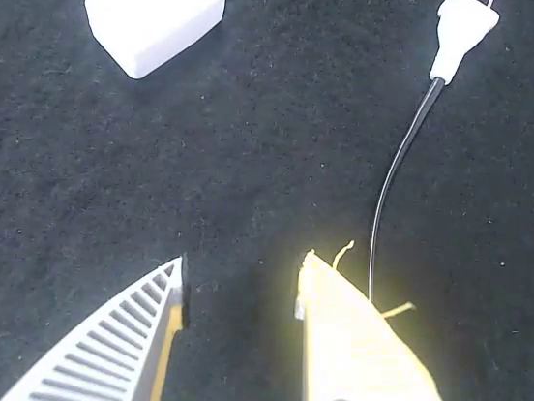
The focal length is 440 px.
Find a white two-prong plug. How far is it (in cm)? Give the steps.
Position in the image: (467, 20)
Edges: (438, 15), (475, 45)
Apparent span = sqrt((475 - 438)**2 + (45 - 15)**2) = 48 px
Actual span ~ 2.2 cm
Depth = focal length * actual span / apparent span = 440 * 2.2 / 48 = 20.2 cm
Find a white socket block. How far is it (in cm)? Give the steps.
Position in the image: (144, 23)
Edges: (92, 30), (208, 30)
Apparent span = 208 - 92 = 116 px
Actual span ~ 4.6 cm
Depth = focal length * actual span / apparent span = 440 * 4.6 / 116 = 17.4 cm
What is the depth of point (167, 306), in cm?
10.7
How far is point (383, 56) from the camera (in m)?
0.189
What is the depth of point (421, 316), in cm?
16.6
